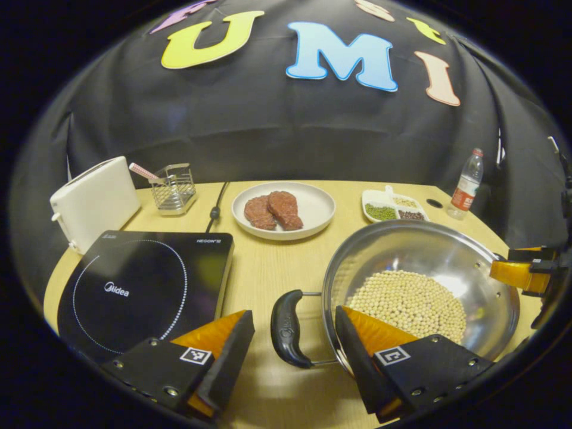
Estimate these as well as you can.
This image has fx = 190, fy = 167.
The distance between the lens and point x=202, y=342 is 87 millimetres.
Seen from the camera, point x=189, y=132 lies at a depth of 477 millimetres.
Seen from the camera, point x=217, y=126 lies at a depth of 481 millimetres.
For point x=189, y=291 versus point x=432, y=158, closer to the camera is point x=189, y=291.
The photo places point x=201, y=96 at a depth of 415 millimetres.
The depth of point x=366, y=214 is 380 millimetres.
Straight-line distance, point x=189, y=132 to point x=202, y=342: 592 millimetres.
